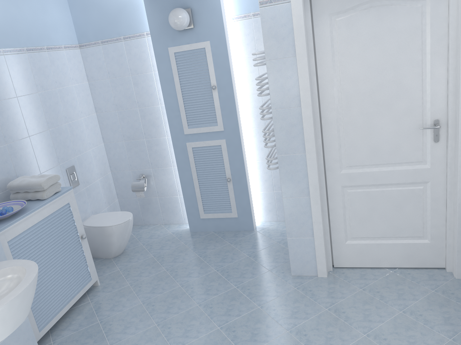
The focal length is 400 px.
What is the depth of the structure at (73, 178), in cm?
384.8
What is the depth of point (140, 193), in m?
4.290
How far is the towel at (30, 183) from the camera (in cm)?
305.9
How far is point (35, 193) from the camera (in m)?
3.042
